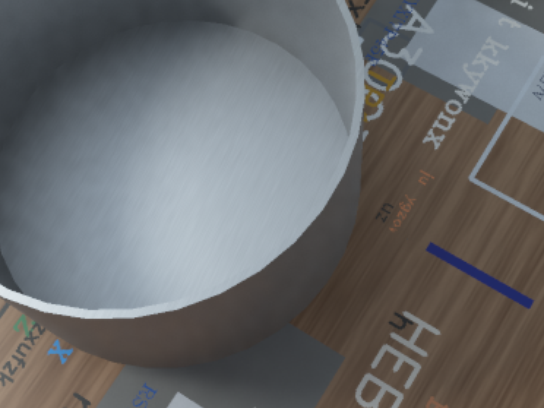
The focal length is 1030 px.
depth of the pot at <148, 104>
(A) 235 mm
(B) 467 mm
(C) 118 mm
B
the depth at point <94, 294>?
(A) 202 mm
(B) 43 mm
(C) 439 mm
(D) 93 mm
C
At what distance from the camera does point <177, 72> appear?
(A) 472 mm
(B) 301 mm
A
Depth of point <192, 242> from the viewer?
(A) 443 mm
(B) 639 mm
A
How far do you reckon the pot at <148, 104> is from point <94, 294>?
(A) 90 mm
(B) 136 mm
A
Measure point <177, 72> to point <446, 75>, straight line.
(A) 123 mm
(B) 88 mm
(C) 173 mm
A
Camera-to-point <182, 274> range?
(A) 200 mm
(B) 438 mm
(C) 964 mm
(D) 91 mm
B
